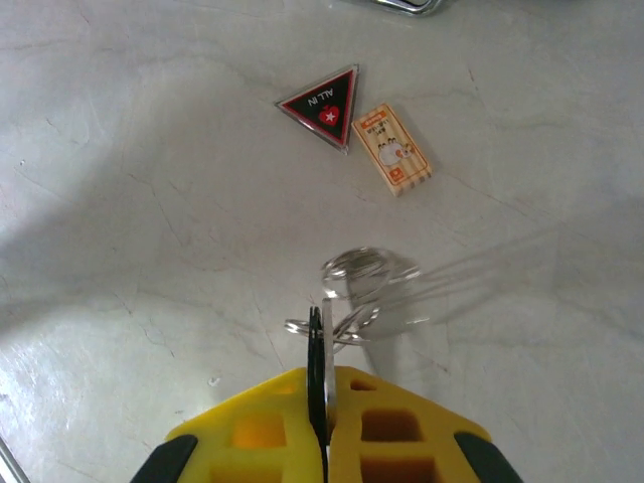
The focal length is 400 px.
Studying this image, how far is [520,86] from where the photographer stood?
265 mm

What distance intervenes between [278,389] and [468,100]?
10.11 inches

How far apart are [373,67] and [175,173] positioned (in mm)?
175

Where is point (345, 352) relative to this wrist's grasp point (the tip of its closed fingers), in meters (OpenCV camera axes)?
(0.017, 0.038, 0.172)

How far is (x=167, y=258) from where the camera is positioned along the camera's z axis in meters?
0.309

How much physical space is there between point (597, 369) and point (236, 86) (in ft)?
1.041

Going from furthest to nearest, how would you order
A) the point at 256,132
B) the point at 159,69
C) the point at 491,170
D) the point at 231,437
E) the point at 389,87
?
1. the point at 159,69
2. the point at 256,132
3. the point at 389,87
4. the point at 491,170
5. the point at 231,437

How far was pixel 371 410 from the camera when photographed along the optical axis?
72 mm

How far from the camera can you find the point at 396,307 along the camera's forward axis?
0.262 meters

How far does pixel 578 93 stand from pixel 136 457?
39.9 centimetres

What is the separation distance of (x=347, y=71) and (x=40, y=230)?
29.3cm

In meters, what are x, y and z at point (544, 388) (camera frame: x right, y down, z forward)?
(0.136, 0.087, 0.234)

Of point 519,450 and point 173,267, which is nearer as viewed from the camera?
point 519,450

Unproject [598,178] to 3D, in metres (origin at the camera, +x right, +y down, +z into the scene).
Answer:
(0.176, -0.040, 0.245)

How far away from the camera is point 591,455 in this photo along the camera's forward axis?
22.4cm

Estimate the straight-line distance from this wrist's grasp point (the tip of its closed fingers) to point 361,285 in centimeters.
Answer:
17.9

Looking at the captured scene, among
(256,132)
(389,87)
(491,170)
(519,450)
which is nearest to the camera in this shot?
(519,450)

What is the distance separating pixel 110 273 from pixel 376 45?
0.275 metres

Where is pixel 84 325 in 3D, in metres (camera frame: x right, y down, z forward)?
(-0.189, 0.067, 0.317)

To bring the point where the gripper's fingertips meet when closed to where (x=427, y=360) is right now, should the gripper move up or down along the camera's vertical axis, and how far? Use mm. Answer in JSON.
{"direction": "down", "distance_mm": 40}

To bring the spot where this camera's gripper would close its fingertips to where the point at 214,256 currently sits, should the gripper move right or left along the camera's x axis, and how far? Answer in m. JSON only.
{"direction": "left", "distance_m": 0.079}

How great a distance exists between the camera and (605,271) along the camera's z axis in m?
0.236

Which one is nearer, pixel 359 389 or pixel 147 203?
pixel 359 389

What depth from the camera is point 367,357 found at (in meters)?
0.261

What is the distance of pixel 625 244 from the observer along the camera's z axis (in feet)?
0.774

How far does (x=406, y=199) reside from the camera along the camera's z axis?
0.890 ft
